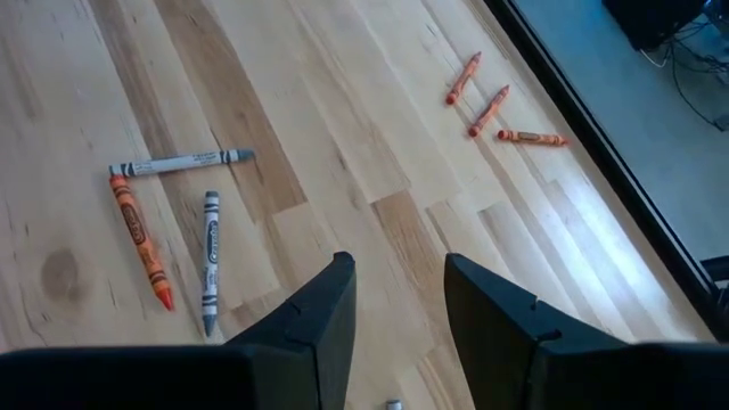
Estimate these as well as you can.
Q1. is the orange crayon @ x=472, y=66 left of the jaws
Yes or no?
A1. No

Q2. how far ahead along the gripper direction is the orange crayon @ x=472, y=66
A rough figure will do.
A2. 0.33 m

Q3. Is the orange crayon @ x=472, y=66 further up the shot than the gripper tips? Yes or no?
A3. Yes

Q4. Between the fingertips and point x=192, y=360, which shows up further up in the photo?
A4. The fingertips

